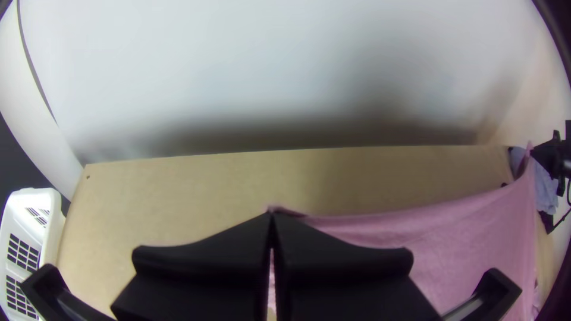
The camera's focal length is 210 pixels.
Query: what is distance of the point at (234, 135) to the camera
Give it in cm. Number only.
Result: 48.5
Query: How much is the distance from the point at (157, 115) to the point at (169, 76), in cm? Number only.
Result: 10.9
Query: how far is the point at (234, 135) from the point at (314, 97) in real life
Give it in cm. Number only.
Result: 20.6
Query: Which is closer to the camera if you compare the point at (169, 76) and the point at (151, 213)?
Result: point at (151, 213)
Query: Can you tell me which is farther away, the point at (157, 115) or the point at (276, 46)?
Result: point at (157, 115)
